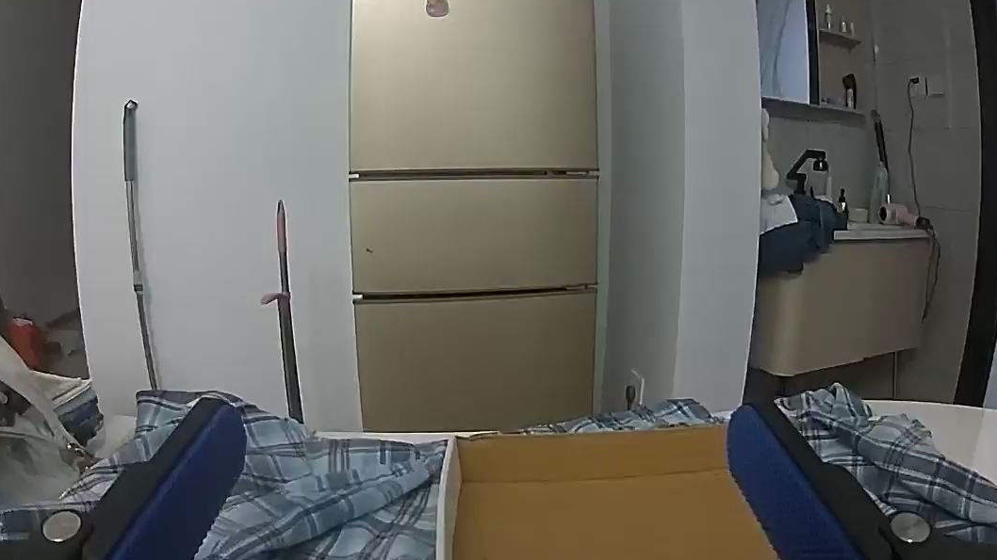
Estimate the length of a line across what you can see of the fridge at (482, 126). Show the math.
Actual span ≈ 51.4 cm
Edge pixels: (351, 126), (596, 126)
Apparent span = 596 − 351 = 245 px
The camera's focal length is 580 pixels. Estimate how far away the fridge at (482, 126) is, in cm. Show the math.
Depth = focal length × actual span / apparent span = 580 × 51.4 / 245 = 121.7 cm
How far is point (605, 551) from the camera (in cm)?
32.0
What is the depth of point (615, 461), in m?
0.411
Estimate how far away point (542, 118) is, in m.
1.195
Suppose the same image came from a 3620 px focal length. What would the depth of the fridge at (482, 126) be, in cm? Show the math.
Depth = focal length × actual span / apparent span = 3620 × 51.4 / 245 = 759.5 cm
